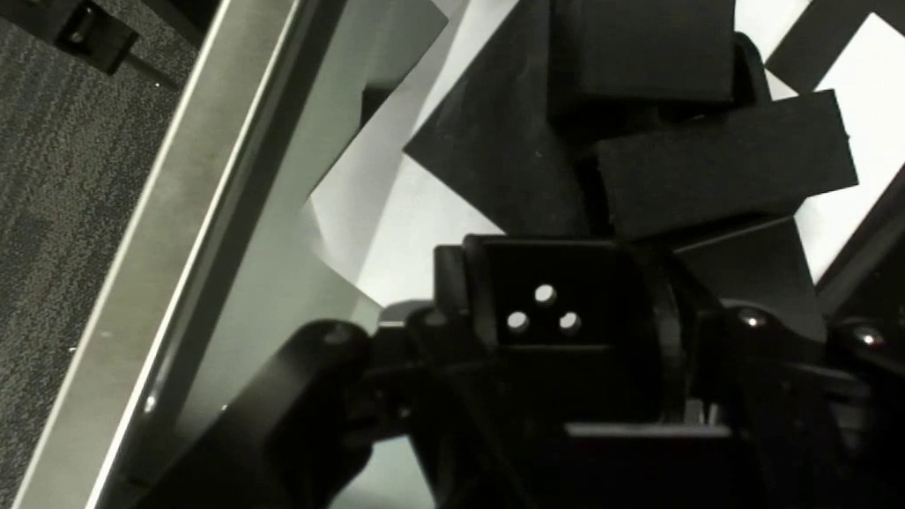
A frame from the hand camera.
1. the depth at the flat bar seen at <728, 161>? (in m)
approximately 0.193 m
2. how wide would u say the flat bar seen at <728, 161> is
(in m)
approximately 0.031 m
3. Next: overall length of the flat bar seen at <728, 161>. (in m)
approximately 0.076 m
